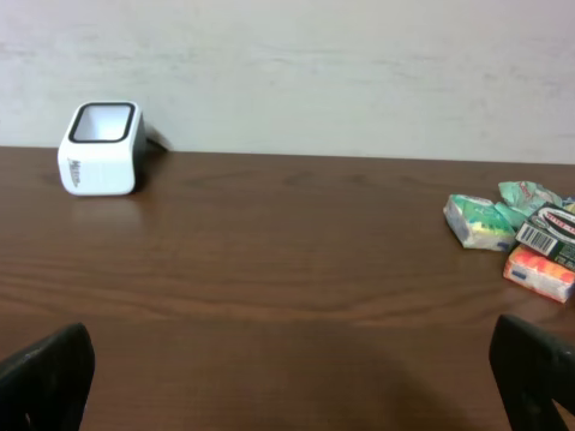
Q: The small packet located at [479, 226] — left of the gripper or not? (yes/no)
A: No
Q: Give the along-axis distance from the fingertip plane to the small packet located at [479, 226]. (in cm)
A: 29.5
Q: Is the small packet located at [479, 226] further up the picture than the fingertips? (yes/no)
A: Yes
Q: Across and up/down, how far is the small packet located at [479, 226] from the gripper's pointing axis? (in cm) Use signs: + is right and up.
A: [20.1, -10.9]
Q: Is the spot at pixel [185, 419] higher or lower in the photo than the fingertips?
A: Lower
